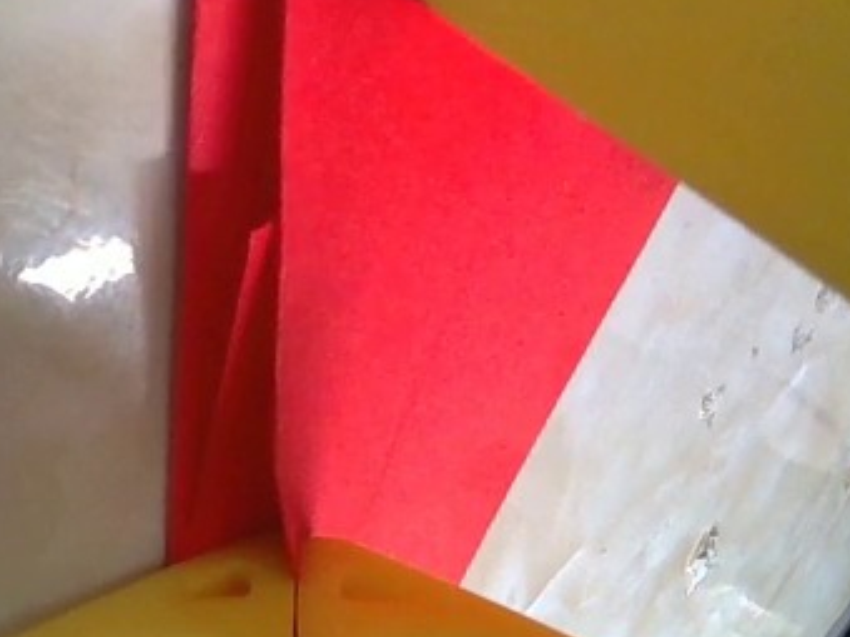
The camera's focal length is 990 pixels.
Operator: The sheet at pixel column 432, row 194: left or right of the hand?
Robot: right
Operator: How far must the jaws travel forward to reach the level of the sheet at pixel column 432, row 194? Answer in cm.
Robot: 1.6
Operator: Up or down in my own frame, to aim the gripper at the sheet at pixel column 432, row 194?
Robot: up
